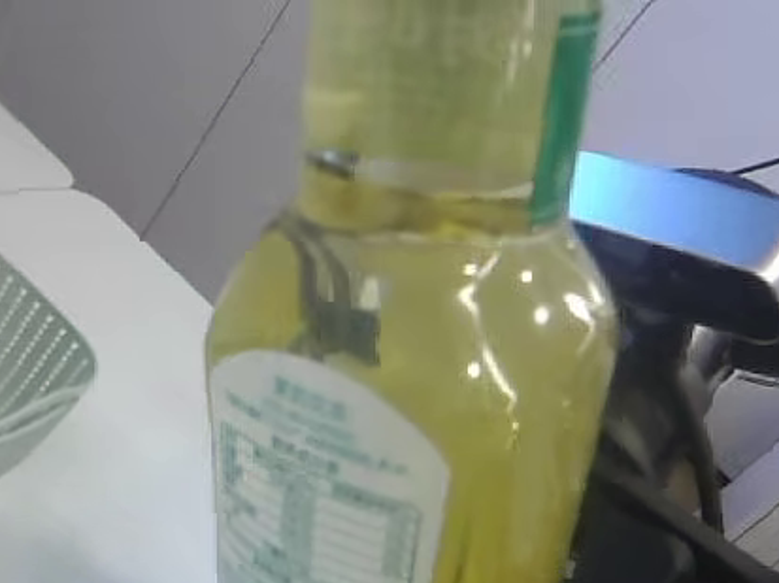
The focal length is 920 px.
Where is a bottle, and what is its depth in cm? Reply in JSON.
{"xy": [412, 340], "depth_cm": 14.2}
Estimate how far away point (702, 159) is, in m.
1.08
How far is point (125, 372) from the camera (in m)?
0.71
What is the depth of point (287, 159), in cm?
120.7
